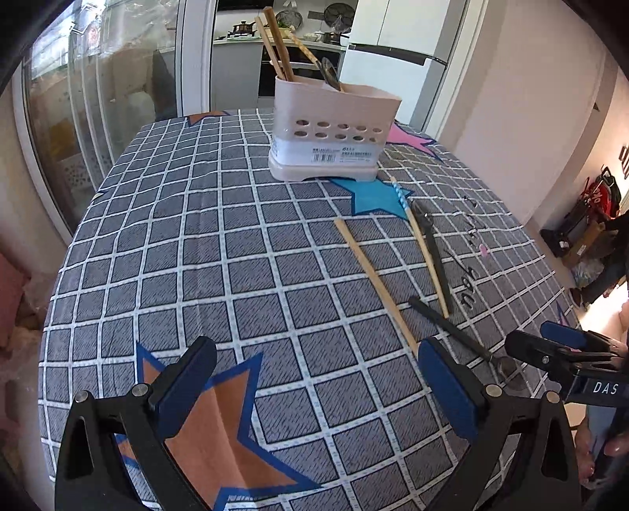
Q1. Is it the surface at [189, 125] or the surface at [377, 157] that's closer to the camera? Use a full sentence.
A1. In this photo, of the surface at [189, 125] and the surface at [377, 157], the one closer to the camera is the surface at [377, 157].

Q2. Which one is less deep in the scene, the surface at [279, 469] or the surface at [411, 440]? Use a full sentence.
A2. Of the surface at [279, 469] and the surface at [411, 440], the one in front from the camera's view is the surface at [279, 469].

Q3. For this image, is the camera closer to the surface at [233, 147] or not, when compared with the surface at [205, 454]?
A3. No

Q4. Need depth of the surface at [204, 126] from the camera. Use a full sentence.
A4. The surface at [204, 126] is at a depth of 398 mm.

